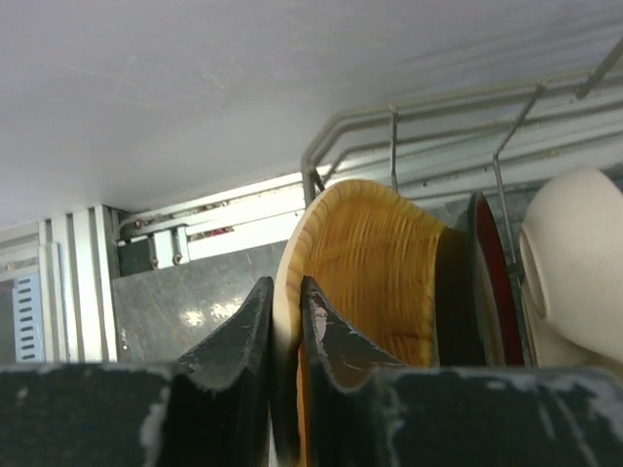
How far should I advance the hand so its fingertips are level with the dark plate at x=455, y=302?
2.0 centimetres.
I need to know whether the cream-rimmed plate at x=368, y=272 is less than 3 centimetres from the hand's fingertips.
No.
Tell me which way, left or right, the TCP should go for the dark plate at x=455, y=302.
Right.
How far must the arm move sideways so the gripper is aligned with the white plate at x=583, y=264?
Right 13.0 centimetres.
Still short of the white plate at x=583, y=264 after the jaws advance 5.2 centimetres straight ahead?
No.
